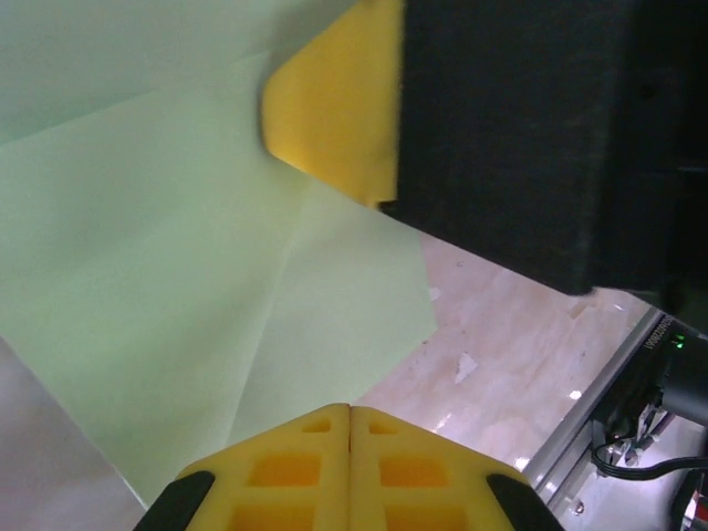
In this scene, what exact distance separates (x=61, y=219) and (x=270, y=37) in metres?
0.06

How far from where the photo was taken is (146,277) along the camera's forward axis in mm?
87

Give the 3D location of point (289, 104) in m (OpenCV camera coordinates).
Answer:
(-0.011, -0.032, 0.084)

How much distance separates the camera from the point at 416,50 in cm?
6.2

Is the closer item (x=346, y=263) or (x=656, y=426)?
(x=346, y=263)

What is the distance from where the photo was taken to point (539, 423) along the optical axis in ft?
0.77

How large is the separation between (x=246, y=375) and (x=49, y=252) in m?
0.05

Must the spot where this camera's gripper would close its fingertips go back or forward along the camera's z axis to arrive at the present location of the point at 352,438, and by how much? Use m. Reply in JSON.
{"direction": "back", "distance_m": 0.019}

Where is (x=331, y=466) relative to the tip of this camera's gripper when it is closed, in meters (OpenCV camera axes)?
(-0.003, -0.004, -0.027)

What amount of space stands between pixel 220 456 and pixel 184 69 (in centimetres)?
7.0

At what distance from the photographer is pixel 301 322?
11.5 centimetres

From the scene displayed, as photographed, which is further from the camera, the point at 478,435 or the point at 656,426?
the point at 656,426

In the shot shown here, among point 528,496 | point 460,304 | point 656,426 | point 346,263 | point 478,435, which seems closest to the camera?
point 528,496

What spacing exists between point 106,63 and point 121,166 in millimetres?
17

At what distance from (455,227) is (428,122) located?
0.02m

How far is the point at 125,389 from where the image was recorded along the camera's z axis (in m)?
0.09

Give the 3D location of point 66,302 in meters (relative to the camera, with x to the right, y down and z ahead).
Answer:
(-0.052, 0.006, 0.079)

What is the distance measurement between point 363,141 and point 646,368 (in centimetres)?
34.4

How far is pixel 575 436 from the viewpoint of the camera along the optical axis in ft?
0.91

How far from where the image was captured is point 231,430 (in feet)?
0.36

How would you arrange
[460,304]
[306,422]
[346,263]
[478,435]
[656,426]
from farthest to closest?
[656,426] > [478,435] > [460,304] > [346,263] > [306,422]

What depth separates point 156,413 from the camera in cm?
9.6

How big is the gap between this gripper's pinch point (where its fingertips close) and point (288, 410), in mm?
31

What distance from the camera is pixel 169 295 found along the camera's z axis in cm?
9.1

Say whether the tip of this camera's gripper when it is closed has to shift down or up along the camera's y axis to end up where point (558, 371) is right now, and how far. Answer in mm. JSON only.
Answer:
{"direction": "down", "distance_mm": 21}

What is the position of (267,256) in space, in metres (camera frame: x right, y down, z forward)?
(-0.019, -0.003, 0.104)

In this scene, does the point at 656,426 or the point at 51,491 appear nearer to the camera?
the point at 51,491
